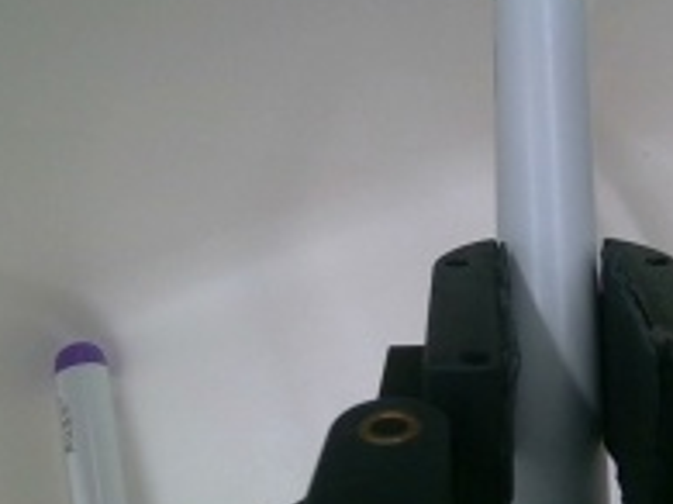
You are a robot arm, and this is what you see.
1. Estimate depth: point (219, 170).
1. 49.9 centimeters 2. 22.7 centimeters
2
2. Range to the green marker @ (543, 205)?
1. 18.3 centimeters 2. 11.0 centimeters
2
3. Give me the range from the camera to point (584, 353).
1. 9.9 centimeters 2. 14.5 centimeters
1
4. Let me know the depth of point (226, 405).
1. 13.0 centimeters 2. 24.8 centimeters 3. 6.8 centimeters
2
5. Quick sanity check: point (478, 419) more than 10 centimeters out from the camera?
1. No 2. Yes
1
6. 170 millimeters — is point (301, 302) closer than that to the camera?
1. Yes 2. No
2
